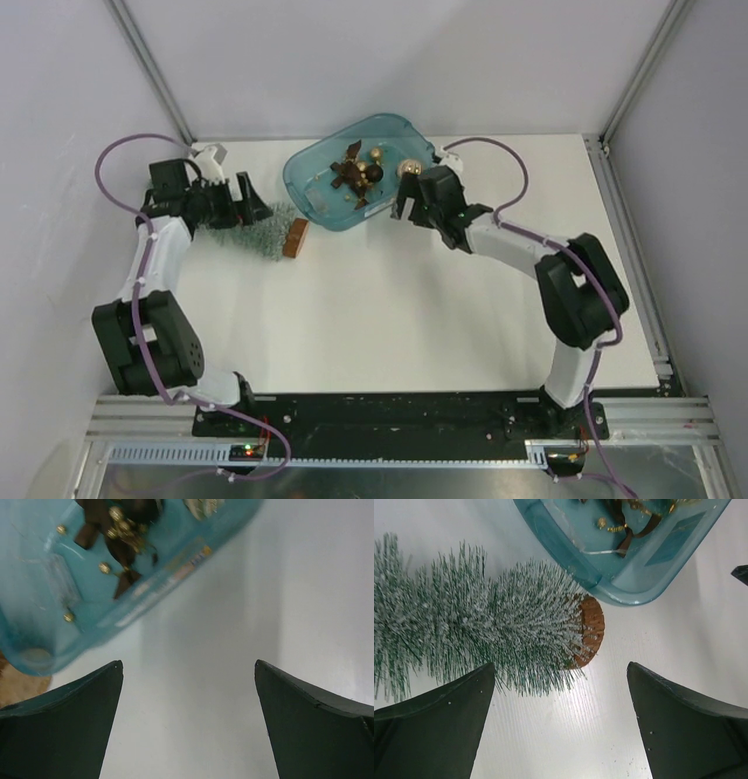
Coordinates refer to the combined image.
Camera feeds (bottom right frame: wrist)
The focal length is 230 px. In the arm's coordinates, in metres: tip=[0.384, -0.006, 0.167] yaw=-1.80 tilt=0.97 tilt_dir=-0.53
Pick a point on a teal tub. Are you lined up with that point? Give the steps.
Teal tub: at (566, 551)
Going straight down, the gripper lands at: (529, 661)
Error right in the image ≈ 0.040 m
Error up in the image ≈ 0.114 m
Image right, in the arm's axes = (cos(yaw), sin(yaw)) = (cos(-1.80), sin(-1.80)) = (-0.227, -0.974)
Image up, in the arm's axes = (-sin(yaw), cos(yaw)) = (0.974, -0.227)
Move = error right × image right + error up × image up = 0.040 × (-0.227, -0.974) + 0.114 × (0.974, -0.227) = (0.102, -0.065) m
New position = tip + move = (0.384, -0.006) + (0.102, -0.065) = (0.486, -0.071) m
Length of the move = √(0.102² + (-0.065)²) = 0.121 m
Lined up (within 0.02 m)? 0.121 ≥ 0.02, so no
